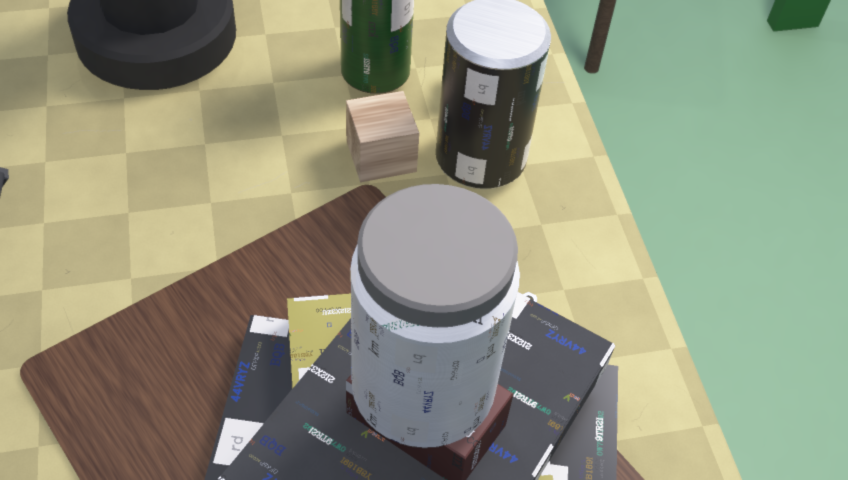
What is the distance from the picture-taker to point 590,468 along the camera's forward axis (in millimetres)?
577

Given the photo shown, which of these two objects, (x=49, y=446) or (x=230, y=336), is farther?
(x=230, y=336)

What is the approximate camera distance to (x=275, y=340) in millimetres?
617

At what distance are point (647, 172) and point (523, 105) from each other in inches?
45.19

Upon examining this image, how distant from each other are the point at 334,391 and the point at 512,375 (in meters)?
0.10

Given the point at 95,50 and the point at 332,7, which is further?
the point at 332,7

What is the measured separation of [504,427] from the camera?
54.4 centimetres

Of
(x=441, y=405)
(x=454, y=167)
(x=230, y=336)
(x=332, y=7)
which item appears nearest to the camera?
(x=441, y=405)

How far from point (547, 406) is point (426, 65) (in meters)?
0.34

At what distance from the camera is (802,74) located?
6.331 ft

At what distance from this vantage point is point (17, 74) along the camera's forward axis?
0.76 m

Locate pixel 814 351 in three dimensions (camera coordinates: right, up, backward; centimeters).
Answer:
(59.3, -16.9, -155.3)

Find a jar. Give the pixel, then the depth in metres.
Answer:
[431, 312], 0.401 metres

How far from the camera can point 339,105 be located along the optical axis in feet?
2.50

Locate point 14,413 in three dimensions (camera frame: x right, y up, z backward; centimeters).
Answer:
(-23.9, -10.1, -59.6)

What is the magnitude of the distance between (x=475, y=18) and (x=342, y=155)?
14.9 cm

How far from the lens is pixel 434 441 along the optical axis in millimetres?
484

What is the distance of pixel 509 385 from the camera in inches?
22.04
